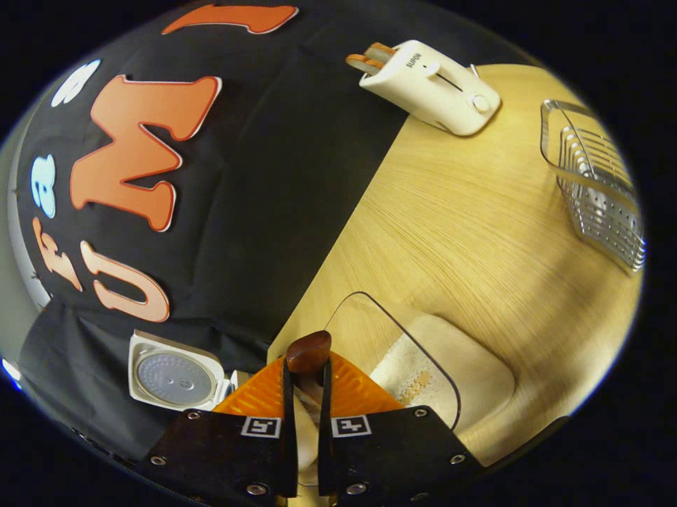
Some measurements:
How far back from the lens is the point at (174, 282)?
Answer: Approximately 44.4 centimeters.
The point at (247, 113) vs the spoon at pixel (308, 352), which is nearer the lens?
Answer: The spoon at pixel (308, 352).
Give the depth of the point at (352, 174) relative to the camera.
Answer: Approximately 44.5 centimeters.
